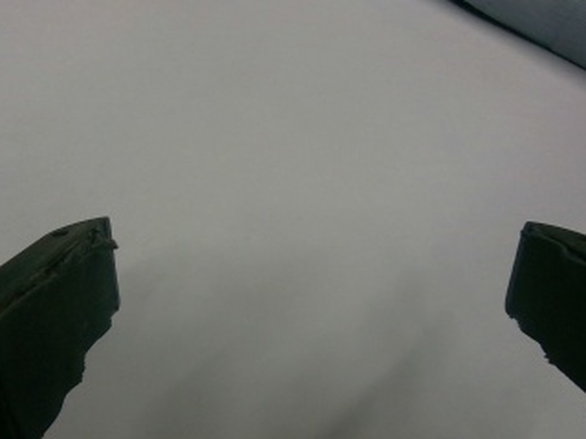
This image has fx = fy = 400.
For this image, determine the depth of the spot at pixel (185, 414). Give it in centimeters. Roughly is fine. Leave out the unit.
11

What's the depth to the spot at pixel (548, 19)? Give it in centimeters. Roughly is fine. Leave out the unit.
28

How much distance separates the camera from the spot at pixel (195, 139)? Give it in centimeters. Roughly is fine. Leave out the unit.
18

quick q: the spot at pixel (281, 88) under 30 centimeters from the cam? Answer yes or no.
yes

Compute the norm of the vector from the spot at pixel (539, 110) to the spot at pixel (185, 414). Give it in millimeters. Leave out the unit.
249

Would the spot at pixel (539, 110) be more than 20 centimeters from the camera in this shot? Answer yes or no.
yes

